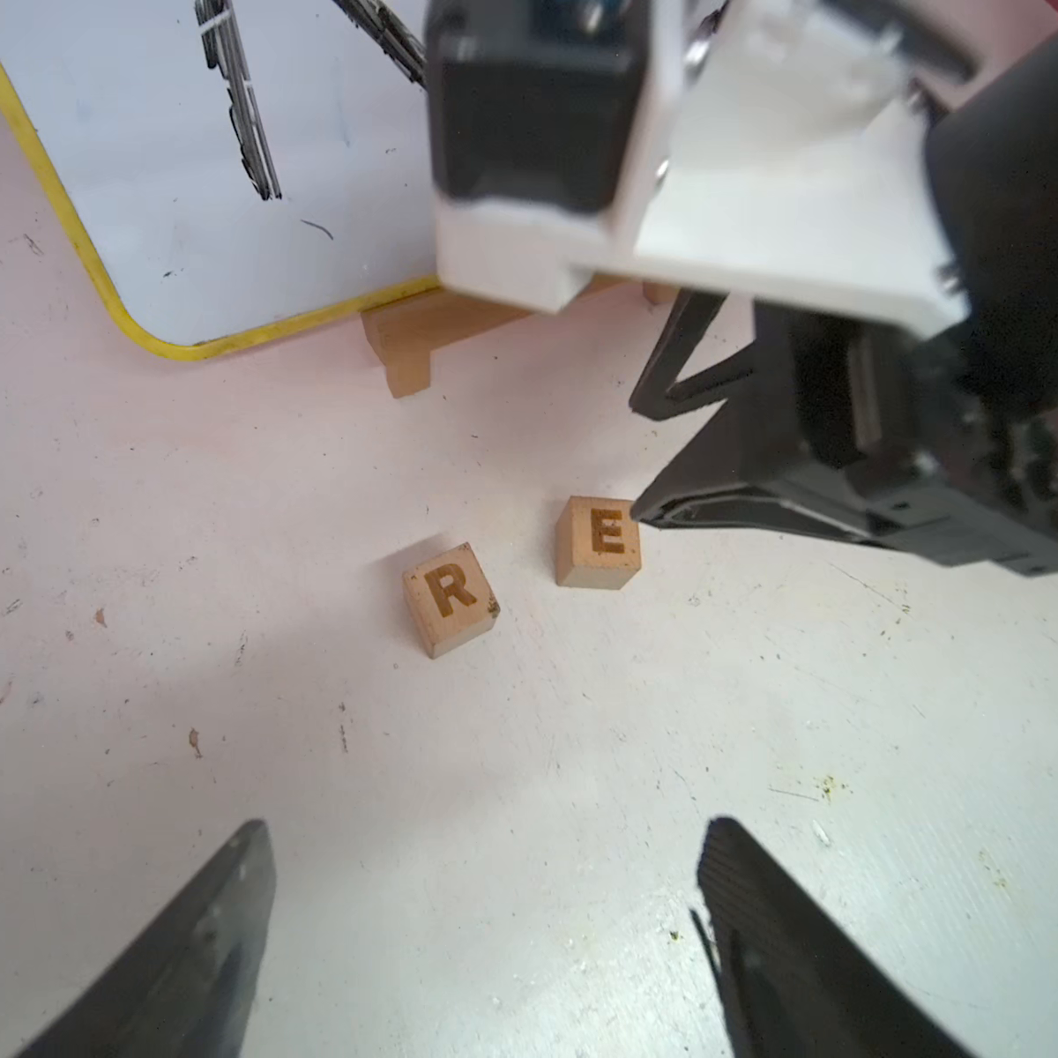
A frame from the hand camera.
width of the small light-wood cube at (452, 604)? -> 3.1 cm
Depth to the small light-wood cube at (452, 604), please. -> 22.8 cm
